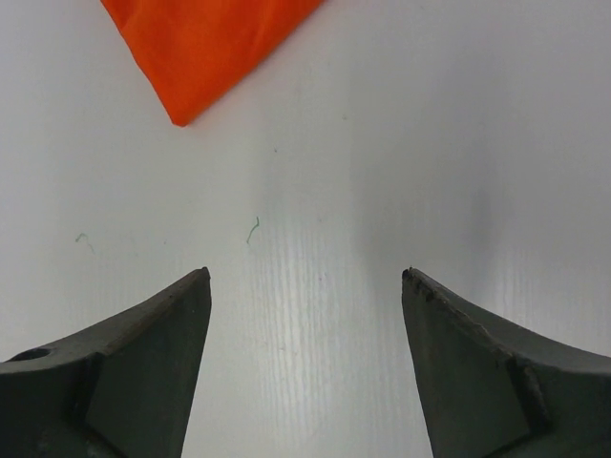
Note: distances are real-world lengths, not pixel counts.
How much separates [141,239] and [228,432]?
0.136 meters

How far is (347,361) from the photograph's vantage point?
9.06 inches

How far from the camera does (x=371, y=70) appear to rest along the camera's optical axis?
0.734 ft

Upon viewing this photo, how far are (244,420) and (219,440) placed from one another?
24 mm

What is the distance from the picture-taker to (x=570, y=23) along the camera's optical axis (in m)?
0.193

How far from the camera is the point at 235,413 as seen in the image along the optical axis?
0.253m

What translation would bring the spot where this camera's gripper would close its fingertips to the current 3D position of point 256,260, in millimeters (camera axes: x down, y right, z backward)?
(2, -29, -98)

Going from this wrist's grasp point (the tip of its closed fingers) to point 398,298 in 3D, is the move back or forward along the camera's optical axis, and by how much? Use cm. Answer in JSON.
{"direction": "forward", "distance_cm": 7.1}

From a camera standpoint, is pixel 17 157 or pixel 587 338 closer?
pixel 587 338

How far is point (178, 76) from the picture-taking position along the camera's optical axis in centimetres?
24.7

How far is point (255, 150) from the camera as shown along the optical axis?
24.7cm

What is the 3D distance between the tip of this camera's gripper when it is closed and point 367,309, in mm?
88

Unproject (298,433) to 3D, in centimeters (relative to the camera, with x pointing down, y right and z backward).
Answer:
(12.0, -0.4, -24.0)

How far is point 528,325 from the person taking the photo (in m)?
0.200

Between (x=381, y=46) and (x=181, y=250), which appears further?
(x=181, y=250)

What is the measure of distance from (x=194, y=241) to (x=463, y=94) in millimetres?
177

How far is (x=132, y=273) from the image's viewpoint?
0.277 m

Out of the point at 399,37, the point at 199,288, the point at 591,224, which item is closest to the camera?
the point at 199,288

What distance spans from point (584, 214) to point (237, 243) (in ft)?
0.603

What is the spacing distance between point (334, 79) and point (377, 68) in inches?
0.95

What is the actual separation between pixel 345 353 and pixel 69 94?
25.9 centimetres

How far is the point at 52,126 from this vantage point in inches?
11.75

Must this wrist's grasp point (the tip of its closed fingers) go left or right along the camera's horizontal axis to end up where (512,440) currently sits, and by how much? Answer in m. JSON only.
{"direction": "right", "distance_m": 0.035}

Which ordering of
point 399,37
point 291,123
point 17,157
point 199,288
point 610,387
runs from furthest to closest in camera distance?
1. point 17,157
2. point 291,123
3. point 399,37
4. point 199,288
5. point 610,387

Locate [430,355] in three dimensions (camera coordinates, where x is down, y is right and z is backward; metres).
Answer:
(0.035, 0.034, -0.113)

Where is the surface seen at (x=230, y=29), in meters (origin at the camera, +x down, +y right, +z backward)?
(-0.114, -0.043, -0.235)

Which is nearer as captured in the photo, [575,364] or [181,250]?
[575,364]
